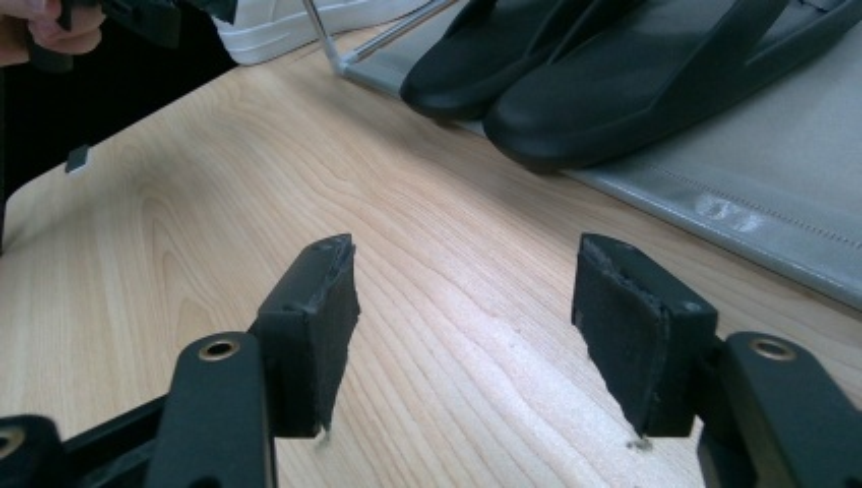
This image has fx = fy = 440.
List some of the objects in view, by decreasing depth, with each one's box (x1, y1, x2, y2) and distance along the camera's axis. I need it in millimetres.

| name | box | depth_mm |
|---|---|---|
| black flip-flop | [401, 0, 640, 120] | 310 |
| black flip-flop | [484, 0, 862, 173] | 240 |
| gray fabric shoe rack | [303, 0, 862, 309] | 213 |

